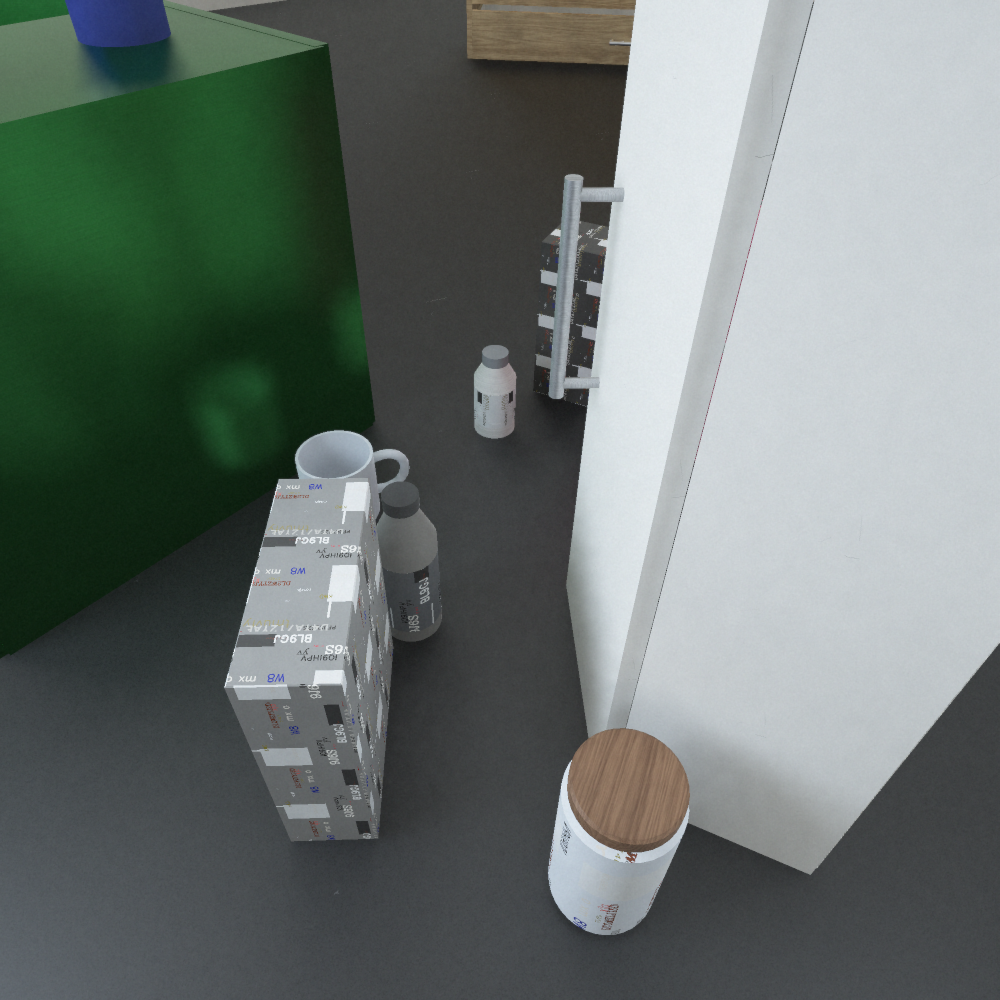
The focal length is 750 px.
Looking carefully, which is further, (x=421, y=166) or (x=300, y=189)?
(x=421, y=166)

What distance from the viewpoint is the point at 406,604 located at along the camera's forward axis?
0.651m

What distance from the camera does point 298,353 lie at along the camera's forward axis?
77.2 centimetres

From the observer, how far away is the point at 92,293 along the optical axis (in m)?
0.580

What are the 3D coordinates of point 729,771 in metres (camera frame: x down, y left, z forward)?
(0.183, -0.155, 0.506)

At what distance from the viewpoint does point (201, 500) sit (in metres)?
0.761

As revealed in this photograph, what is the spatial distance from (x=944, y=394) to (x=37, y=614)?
71.6 centimetres

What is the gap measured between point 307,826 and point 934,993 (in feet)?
1.434

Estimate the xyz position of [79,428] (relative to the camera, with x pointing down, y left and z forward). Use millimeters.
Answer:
(-59, 350, 623)

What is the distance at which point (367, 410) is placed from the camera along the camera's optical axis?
89.8 centimetres

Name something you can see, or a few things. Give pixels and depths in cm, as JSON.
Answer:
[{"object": "box", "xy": [317, 660], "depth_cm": 42.6}]

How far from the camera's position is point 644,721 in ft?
1.673

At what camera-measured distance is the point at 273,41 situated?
0.646 meters

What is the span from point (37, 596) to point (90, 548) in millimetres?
58

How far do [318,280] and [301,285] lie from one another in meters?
0.021

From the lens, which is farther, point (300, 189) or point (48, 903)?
point (300, 189)

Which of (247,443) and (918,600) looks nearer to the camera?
(918,600)

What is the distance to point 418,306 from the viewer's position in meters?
1.127
